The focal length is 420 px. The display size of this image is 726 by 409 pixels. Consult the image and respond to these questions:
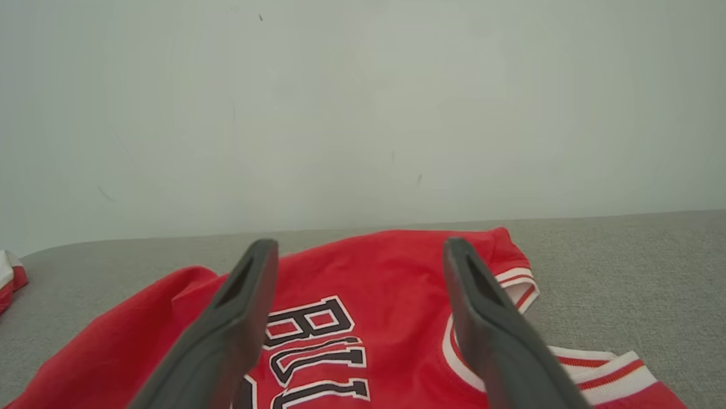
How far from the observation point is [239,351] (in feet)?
0.271

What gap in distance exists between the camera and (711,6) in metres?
0.400

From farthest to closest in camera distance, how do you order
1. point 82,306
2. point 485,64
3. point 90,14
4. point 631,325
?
point 90,14, point 485,64, point 82,306, point 631,325

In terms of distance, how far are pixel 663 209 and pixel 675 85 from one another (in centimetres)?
14.7

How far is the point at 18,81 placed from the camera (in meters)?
0.673

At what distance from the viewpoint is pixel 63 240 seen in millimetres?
794

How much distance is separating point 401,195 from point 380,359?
14.24 inches

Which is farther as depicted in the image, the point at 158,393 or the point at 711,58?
the point at 711,58

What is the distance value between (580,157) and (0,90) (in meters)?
0.901

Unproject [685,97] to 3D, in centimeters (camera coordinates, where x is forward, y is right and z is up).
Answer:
(43.9, 35.5, 11.7)

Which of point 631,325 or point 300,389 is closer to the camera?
point 300,389

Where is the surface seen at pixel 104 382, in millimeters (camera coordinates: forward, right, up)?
(245, -153, -105)

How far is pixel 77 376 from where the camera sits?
0.778 ft

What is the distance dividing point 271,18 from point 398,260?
1.294 ft

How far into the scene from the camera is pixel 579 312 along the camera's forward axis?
265mm

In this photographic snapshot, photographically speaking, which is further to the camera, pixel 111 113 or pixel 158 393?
pixel 111 113

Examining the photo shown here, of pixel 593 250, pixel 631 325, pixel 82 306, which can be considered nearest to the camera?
pixel 631 325

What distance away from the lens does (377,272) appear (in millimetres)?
275

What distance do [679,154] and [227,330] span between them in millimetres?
553

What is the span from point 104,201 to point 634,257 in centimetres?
77.9

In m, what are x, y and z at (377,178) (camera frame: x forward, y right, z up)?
(0.577, 0.021, 0.036)

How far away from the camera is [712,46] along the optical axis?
0.414 metres

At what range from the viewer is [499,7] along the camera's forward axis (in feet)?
1.494
